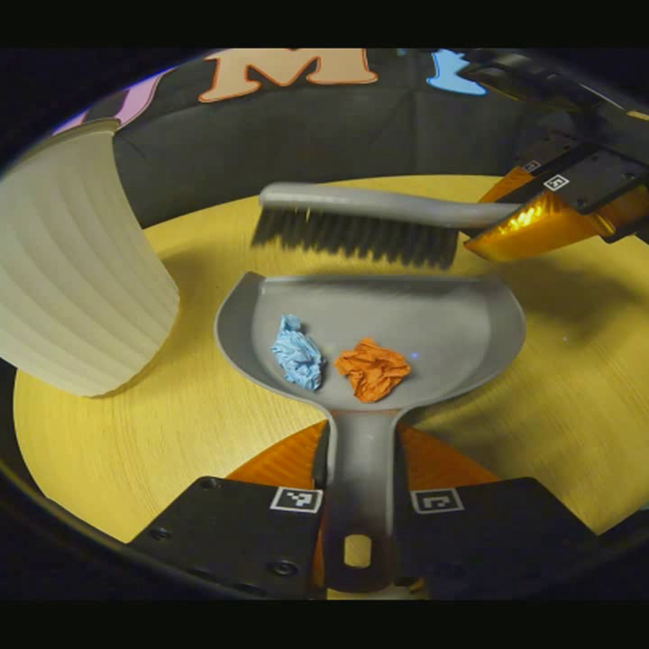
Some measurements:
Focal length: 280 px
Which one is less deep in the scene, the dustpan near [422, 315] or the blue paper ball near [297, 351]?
the blue paper ball
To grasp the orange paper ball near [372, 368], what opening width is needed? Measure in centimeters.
Maybe 3.8 centimeters.
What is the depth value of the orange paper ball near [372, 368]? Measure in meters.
0.181 meters.
